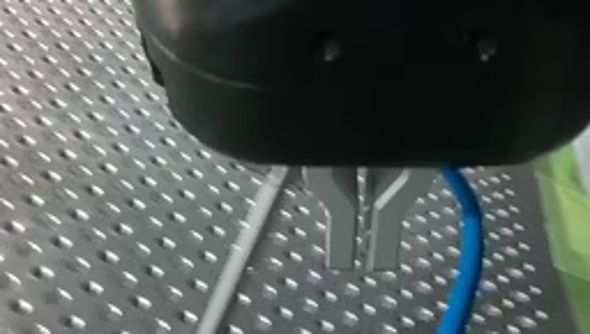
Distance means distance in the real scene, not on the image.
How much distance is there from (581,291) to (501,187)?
0.312ft

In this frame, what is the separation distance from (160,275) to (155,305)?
18mm

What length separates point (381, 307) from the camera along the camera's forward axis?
332 mm

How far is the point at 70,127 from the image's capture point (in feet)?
1.20

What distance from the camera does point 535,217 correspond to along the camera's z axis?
45.6 cm

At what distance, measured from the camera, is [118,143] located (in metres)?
0.37

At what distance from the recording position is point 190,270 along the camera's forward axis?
309mm

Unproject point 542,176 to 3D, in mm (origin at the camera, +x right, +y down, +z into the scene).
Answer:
(182, 7, 512)

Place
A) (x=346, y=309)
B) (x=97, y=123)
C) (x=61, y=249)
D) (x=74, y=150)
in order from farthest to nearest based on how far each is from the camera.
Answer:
(x=97, y=123) > (x=74, y=150) > (x=346, y=309) > (x=61, y=249)

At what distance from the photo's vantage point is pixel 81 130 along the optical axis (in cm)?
36.7

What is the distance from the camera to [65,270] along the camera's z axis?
285mm

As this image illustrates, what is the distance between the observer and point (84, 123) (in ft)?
1.22

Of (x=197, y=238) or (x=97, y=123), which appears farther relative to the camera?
(x=97, y=123)

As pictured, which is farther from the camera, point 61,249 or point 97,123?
point 97,123

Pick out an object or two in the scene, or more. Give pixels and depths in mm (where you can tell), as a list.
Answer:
- blue cable [457, 298]
- thin upright post [229, 282]: 232 mm

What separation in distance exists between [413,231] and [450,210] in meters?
0.04

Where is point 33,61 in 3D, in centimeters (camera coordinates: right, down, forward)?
(-14.7, -5.9, 40.4)

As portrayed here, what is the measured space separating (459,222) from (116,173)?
0.20m
